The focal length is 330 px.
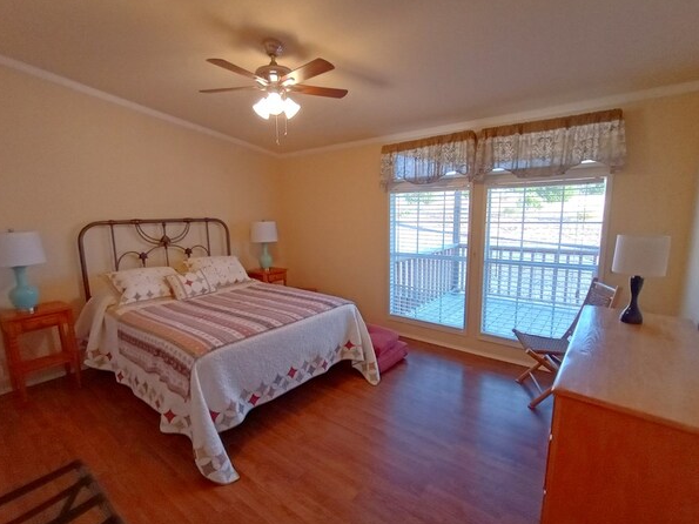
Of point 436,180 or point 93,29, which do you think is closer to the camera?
point 93,29

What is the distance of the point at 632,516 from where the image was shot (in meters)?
0.99

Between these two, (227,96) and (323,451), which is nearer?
(323,451)

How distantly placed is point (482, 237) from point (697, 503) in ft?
7.85

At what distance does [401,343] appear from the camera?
3171 millimetres

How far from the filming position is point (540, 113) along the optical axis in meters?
2.72

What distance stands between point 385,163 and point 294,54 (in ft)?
5.17

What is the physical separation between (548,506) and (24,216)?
12.4 feet

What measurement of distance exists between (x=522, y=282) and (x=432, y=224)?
3.23 feet

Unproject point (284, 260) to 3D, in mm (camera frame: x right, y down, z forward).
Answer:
(-940, -22, 4795)

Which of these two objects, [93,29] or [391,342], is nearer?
[93,29]

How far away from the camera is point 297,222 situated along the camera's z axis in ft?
14.9

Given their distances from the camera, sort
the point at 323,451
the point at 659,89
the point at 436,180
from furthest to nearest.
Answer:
the point at 436,180
the point at 659,89
the point at 323,451

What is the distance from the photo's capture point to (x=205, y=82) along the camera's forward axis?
265cm

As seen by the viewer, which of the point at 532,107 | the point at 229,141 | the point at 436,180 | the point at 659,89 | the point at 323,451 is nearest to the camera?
the point at 323,451

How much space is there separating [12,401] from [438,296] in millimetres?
3730

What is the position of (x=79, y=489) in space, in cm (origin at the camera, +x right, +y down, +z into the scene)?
(-137, 115, 164)

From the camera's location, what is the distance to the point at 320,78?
8.16 ft

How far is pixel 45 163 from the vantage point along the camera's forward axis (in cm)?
270

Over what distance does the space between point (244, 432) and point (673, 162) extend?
3.38 m

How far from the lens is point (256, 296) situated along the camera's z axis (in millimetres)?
3039

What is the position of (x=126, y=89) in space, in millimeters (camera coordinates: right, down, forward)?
(-1945, -1495, 2876)

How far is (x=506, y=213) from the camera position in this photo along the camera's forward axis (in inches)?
118
